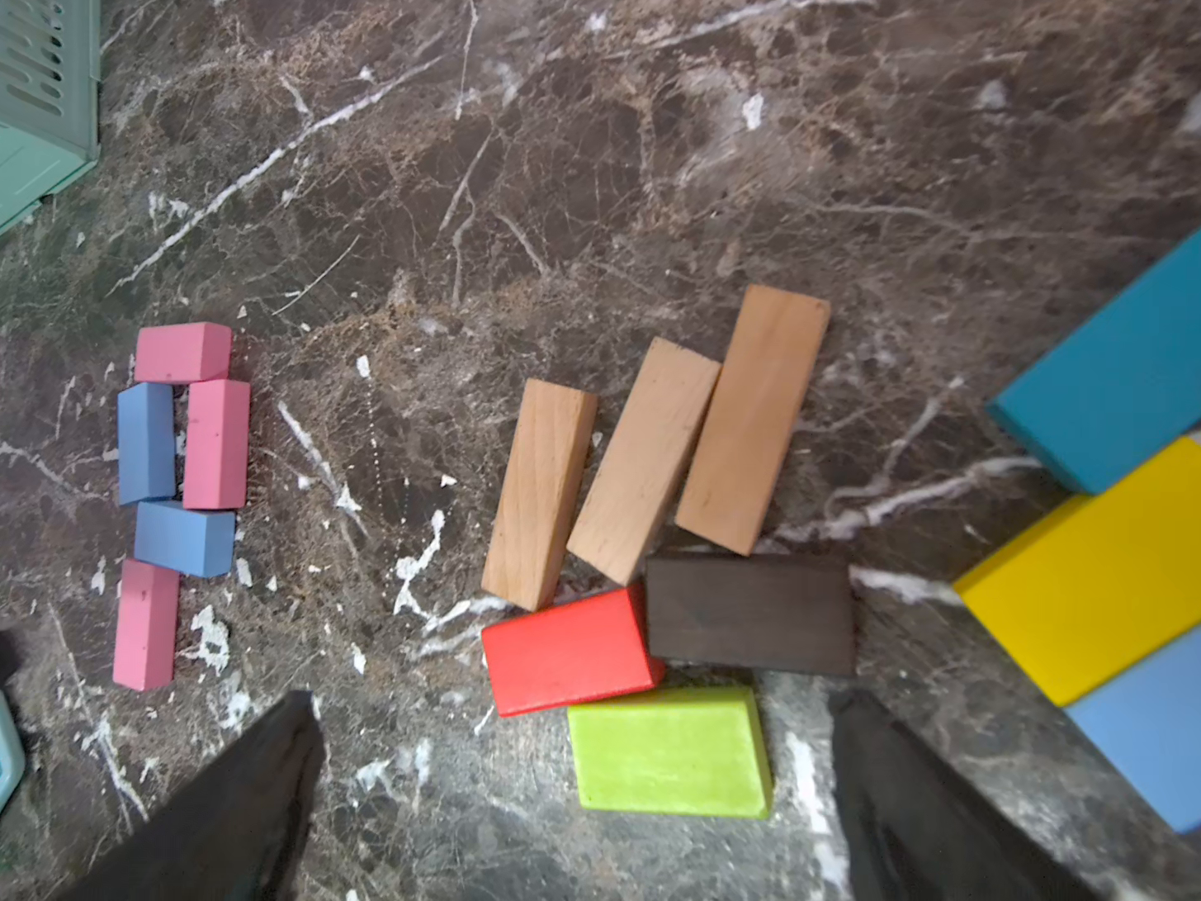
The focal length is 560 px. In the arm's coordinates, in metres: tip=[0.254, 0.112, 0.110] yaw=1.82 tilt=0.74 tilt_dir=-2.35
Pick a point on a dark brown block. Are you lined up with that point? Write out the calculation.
Dark brown block: pixel (750, 614)
Going straight down, the gripper lands at: (695, 625)
Error right in the picture ≈ 0.017 m
Error up in the picture ≈ 0.004 m
Picture right, in the arm's axes = (cos(yaw), sin(yaw)) = (cos(1.82), sin(1.82)) = (-0.247, 0.969)
Picture up, in the arm's axes = (-sin(yaw), cos(yaw)) = (-0.969, -0.247)
Move = error right × picture right + error up × picture up = 0.017 × (-0.247, 0.969) + 0.004 × (-0.969, -0.247) = (-0.008, 0.015) m
Goal = tip + move = (0.254, 0.112) + (-0.008, 0.015) = (0.246, 0.127) m
Length of the move = √((-0.008)² + 0.015²) = 0.017 m
Lined up (within 0.02 m)? 0.017 < 0.02, so yes
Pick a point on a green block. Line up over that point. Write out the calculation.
Green block: pixel (669, 756)
Going straight down, the gripper lands at: (695, 625)
Error right in the picture ≈ -0.010 m
Error up in the picture ≈ -0.038 m
Picture right, in the arm's axes = (cos(yaw), sin(yaw)) = (cos(1.82), sin(1.82)) = (-0.247, 0.969)
Picture up, in the arm's axes = (-sin(yaw), cos(yaw)) = (-0.969, -0.247)
Move = error right × picture right + error up × picture up = -0.010 × (-0.247, 0.969) + (-0.038) × (-0.969, -0.247) = (0.039, 0.000) m
Goal = tip + move = (0.254, 0.112) + (0.039, 0.000) = (0.293, 0.112) m
Length of the move = √(0.039² + 0.000²) = 0.039 m
Lined up before the move (within 0.02 m)? 0.039 ≥ 0.02, so no
